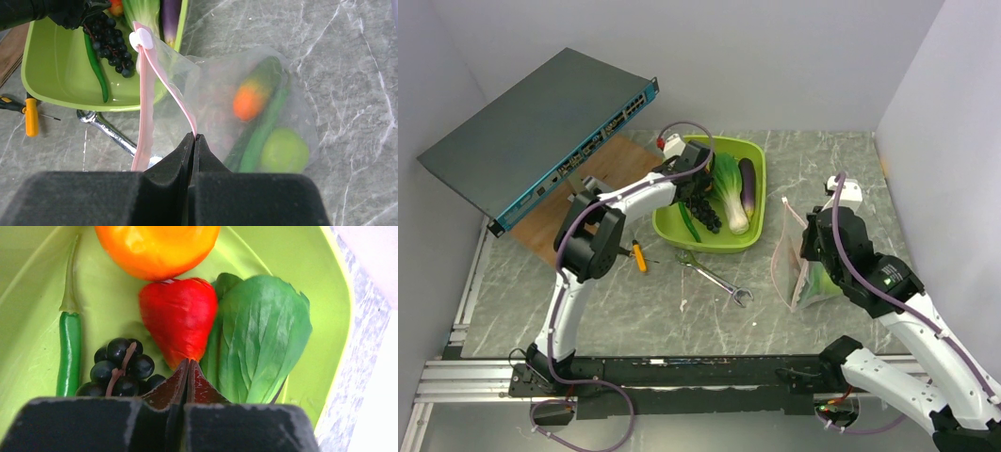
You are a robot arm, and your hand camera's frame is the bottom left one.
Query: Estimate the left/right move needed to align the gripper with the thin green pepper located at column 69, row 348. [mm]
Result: Should be 82 mm left.
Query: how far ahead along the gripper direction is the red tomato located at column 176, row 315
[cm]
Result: About 1.3 cm, forward only.
